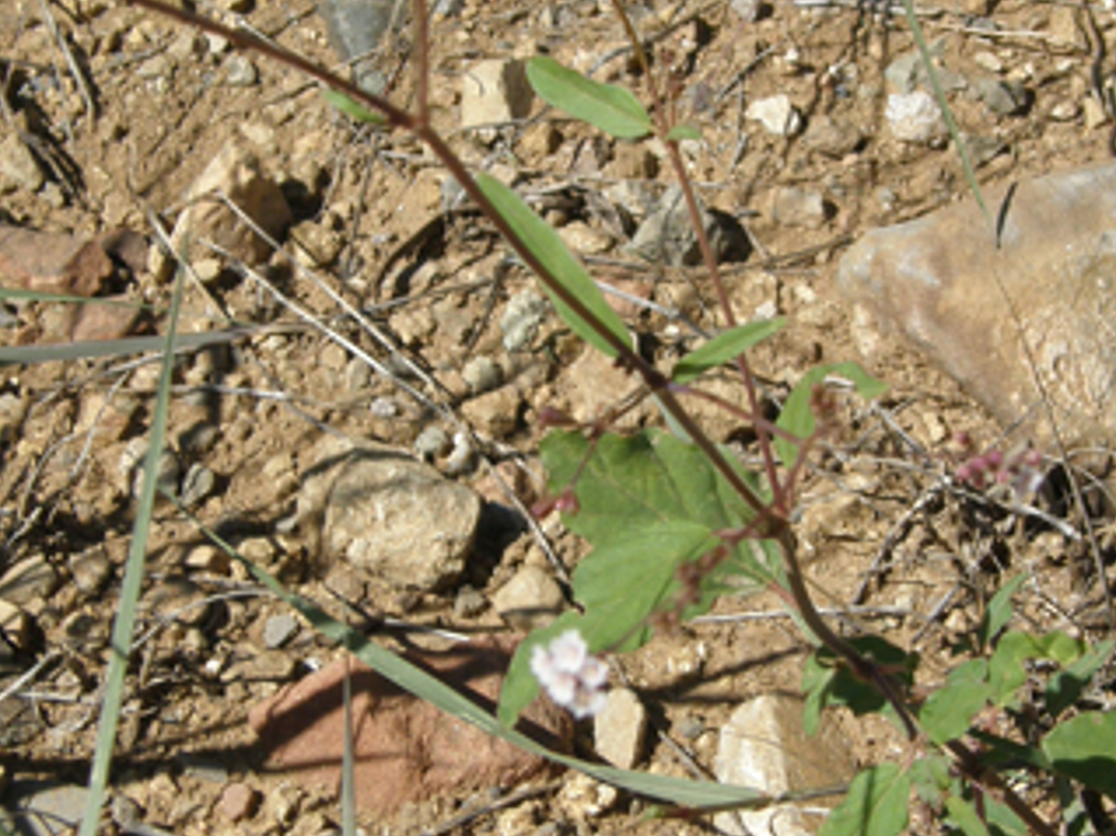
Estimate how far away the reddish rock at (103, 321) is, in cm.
70.2
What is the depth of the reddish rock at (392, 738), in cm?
62.8
